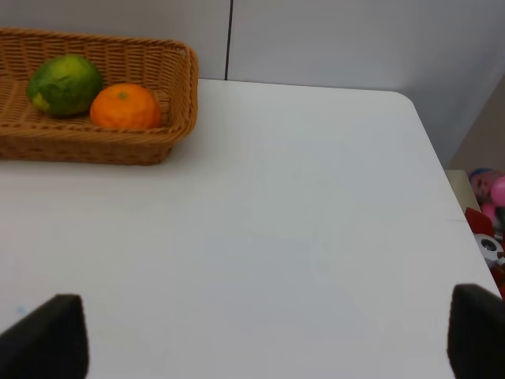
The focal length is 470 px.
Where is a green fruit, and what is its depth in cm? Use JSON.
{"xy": [64, 87], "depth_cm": 52.9}
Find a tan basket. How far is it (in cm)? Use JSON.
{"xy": [163, 66], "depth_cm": 63.6}
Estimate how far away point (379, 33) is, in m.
0.661
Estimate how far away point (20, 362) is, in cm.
9.0
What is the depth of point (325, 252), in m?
0.487
